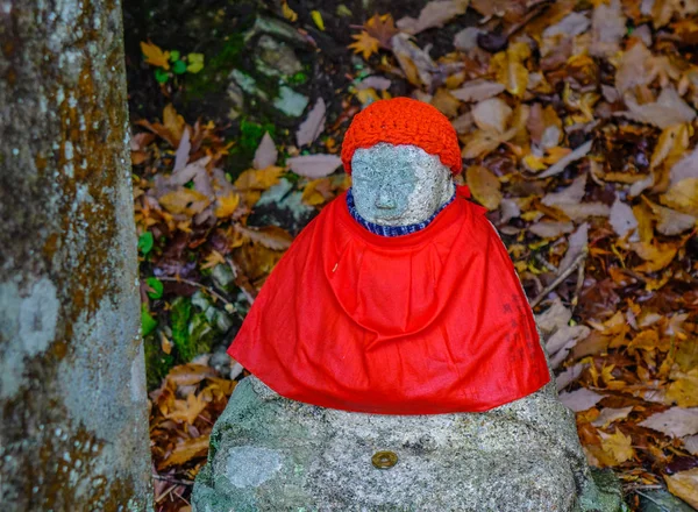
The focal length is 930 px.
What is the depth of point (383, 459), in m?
2.418
